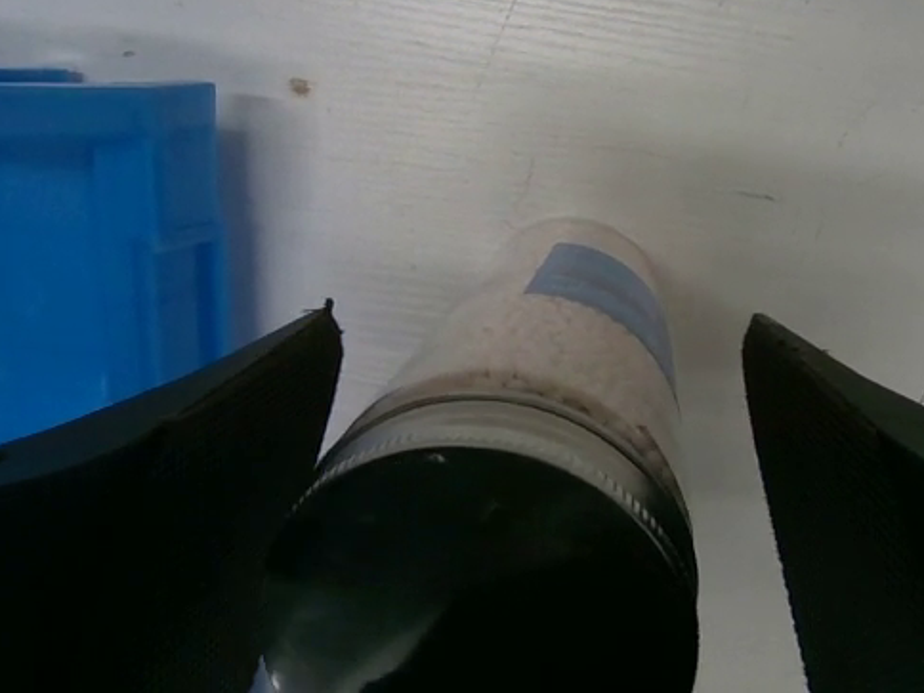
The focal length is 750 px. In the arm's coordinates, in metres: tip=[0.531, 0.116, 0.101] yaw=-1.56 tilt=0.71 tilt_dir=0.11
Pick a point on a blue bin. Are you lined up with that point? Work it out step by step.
Blue bin: pixel (46, 350)
Spot straight below the gripper: (539, 329)
Offset right in the picture ≈ -0.181 m
Offset up in the picture ≈ -0.040 m
Picture right, in the arm's axes = (cos(yaw), sin(yaw)) = (cos(-1.56), sin(-1.56)) = (0.011, -1.000)
Picture up, in the arm's axes = (-sin(yaw), cos(yaw)) = (1.000, 0.011)
Move = offset right × picture right + offset up × picture up = -0.181 × (0.011, -1.000) + (-0.040) × (1.000, 0.011) = (-0.042, 0.181) m
New position = tip + move = (0.531, 0.116) + (-0.042, 0.181) = (0.489, 0.297) m
Distance to move = √((-0.042)² + 0.181²) = 0.186 m
Lined up (within 0.02 m)? 0.186 ≥ 0.02, so no
